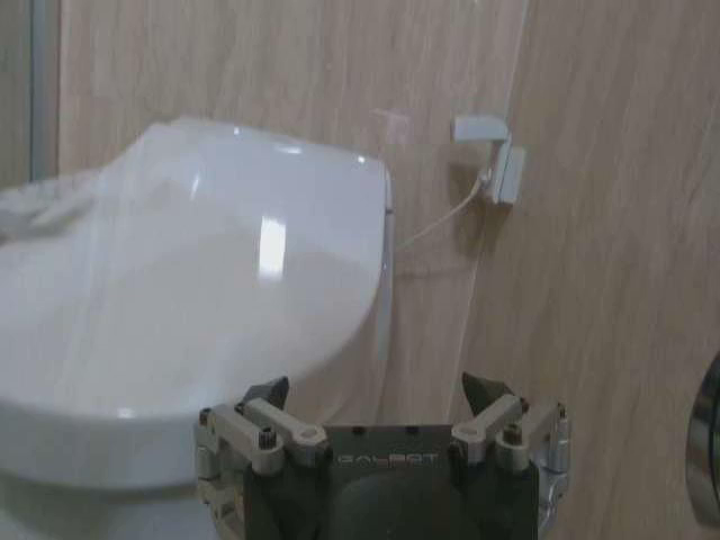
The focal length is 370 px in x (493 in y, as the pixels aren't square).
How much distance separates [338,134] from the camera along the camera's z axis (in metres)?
0.81

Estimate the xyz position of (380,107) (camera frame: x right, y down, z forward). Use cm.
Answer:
(3.7, -27.8, 79.7)

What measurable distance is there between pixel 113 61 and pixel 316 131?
1.478 ft

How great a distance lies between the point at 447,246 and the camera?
790mm

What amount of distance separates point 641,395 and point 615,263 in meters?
0.12

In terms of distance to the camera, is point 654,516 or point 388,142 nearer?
point 654,516

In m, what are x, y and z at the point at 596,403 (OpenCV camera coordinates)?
(0.252, 0.103, 0.389)

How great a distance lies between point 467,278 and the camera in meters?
0.79

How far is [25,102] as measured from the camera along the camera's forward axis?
28.54 inches

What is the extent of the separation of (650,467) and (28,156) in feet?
3.50

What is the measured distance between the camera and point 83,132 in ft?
2.56

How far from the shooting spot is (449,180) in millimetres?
803

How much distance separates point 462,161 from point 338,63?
1.040ft

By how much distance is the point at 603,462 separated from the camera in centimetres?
36.3

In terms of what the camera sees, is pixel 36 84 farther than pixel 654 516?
Yes

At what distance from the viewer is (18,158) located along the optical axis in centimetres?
73.2

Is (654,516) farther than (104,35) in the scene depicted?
No
